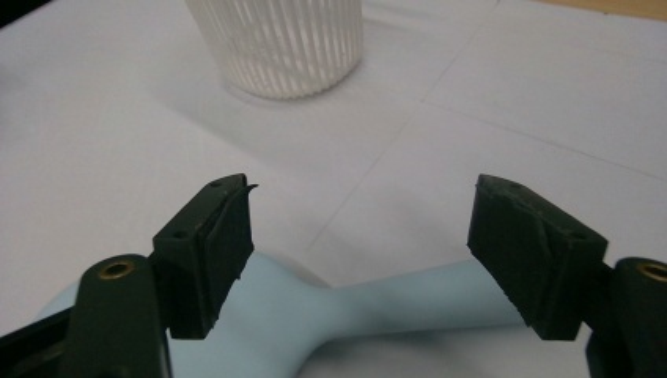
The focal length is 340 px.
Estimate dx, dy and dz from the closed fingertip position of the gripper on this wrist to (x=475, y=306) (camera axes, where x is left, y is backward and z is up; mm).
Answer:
(-49, -26, -41)

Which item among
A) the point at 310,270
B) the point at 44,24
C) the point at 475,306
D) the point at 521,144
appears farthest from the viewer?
the point at 44,24

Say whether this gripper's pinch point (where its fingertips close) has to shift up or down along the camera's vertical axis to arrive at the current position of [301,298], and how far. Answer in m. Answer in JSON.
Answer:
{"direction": "down", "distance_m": 0.041}

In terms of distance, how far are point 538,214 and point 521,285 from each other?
0.059 ft

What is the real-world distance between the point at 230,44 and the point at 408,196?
0.508ft

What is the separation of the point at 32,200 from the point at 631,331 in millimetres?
321

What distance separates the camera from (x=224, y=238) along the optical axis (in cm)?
8.2

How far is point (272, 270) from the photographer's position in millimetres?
157

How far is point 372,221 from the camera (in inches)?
7.58

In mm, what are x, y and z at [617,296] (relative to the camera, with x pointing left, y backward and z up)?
(-52, -62, -20)

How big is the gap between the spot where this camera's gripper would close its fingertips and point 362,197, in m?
0.090

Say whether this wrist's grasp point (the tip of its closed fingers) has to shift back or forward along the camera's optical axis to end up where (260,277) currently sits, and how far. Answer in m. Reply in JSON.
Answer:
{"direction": "forward", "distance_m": 0.042}

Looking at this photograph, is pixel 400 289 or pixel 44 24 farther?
pixel 44 24

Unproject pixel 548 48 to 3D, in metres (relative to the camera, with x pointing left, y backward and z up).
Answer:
(-0.160, -0.252, 0.104)

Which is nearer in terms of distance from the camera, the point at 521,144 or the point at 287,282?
the point at 287,282

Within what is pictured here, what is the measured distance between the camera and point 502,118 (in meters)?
0.220

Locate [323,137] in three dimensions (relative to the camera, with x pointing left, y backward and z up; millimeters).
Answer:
(7, -234, 35)

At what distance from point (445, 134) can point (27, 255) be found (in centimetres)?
27.7

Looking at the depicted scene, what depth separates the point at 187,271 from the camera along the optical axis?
0.069m

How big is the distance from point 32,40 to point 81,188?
26.5 centimetres

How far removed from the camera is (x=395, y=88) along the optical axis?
25.1 centimetres

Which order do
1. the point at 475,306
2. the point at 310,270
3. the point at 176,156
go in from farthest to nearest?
1. the point at 176,156
2. the point at 310,270
3. the point at 475,306

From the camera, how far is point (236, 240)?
0.090 m

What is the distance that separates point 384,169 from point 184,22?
285 mm

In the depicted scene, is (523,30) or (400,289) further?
(523,30)

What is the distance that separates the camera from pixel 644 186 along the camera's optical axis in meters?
0.179

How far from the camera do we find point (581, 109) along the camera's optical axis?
0.215m
